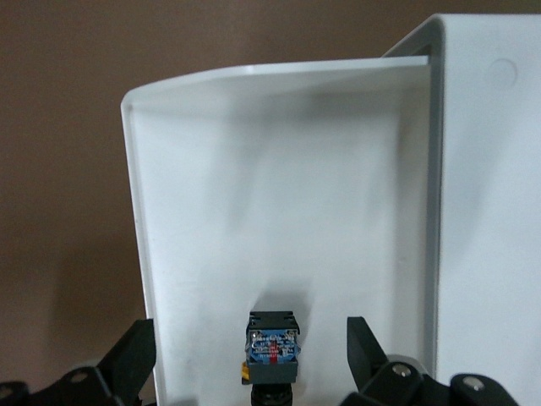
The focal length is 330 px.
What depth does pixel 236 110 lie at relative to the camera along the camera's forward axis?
0.726 ft

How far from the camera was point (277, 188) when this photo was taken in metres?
0.234

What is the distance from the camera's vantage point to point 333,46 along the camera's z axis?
42.2 cm

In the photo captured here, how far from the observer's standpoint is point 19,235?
429 mm

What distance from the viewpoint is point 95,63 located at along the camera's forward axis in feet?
1.343

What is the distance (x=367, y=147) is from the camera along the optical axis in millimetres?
232

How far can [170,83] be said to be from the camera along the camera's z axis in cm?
18.7

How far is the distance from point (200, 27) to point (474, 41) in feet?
1.155

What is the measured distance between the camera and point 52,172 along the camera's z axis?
42.4 centimetres

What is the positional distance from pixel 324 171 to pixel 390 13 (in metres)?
0.313

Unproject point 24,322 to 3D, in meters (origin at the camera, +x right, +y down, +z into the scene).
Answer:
(-0.337, 0.161, 0.440)

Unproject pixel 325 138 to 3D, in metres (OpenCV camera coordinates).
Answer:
(0.037, -0.046, 0.230)

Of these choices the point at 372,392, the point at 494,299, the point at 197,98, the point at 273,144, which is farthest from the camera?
the point at 273,144

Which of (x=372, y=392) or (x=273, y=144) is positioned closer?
(x=372, y=392)

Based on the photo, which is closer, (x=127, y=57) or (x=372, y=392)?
(x=372, y=392)

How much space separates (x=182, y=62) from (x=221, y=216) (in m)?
0.271

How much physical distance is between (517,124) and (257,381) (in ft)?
0.706

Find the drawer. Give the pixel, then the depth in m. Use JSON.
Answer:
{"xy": [279, 212], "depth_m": 0.236}
